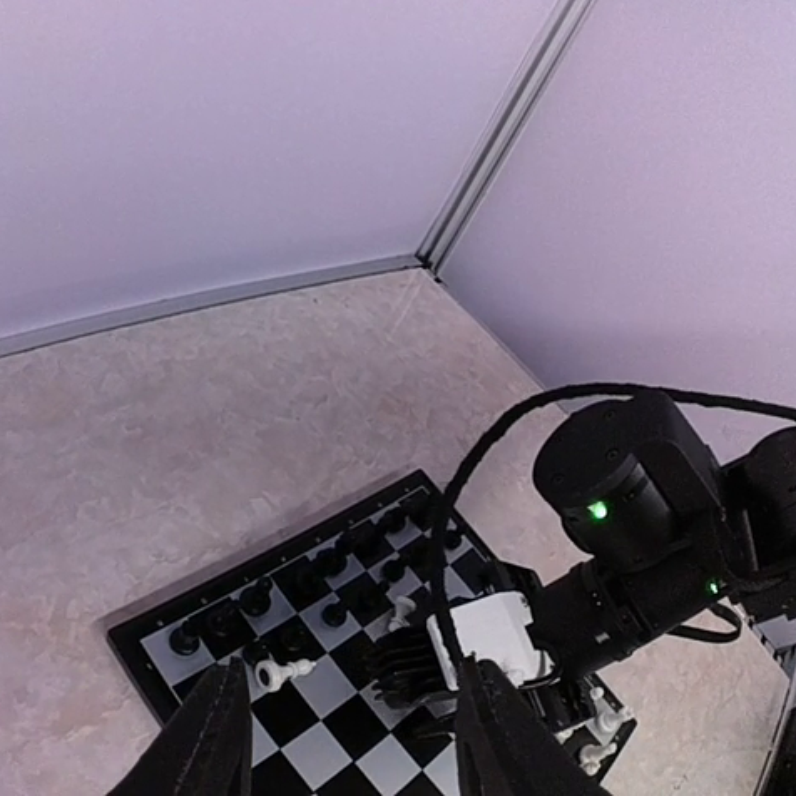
Aligning the TCP with the white pawn located at (273, 674) requires a shift to the left.
The gripper's remaining advance to be level with the white pawn located at (273, 674) is 14.4 centimeters.
